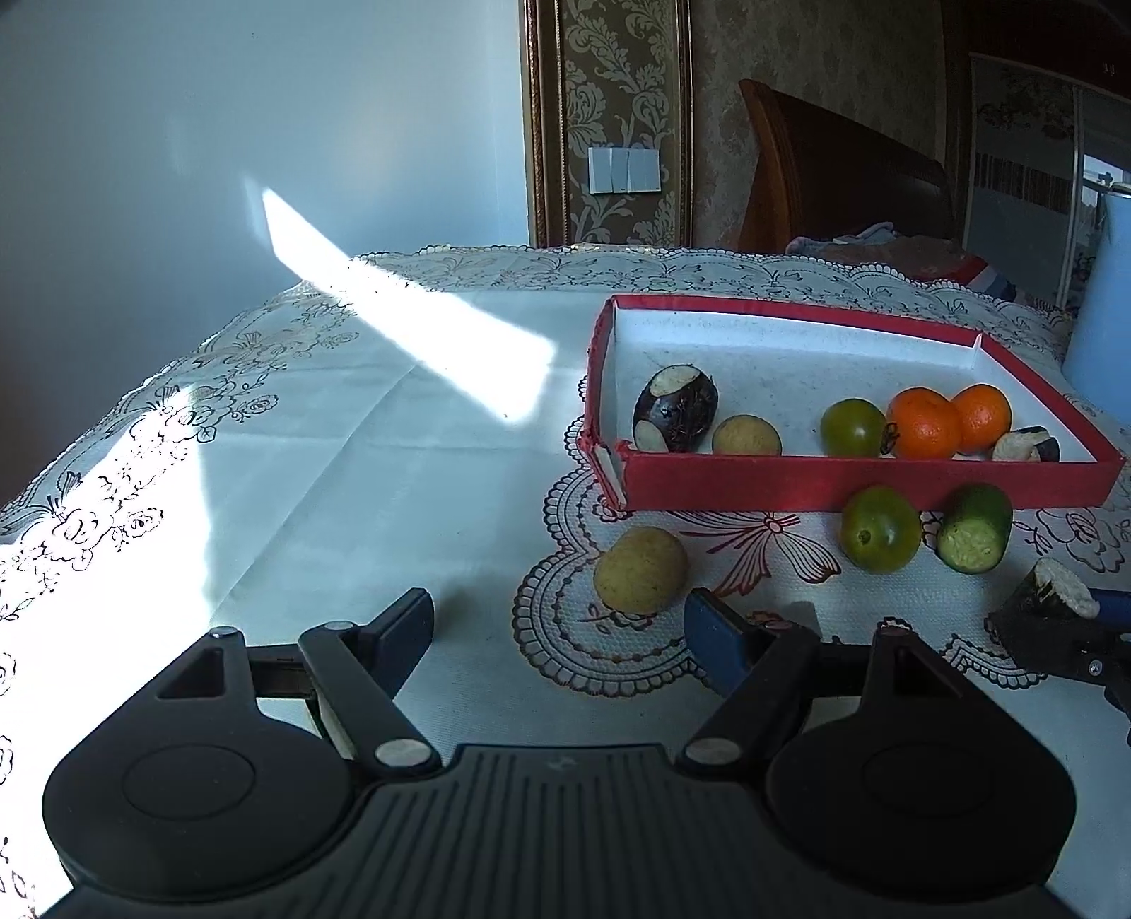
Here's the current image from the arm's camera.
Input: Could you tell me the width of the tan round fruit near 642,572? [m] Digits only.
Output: 0.030
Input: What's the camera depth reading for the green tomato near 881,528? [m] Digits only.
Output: 0.166
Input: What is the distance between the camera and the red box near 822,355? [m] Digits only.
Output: 0.338
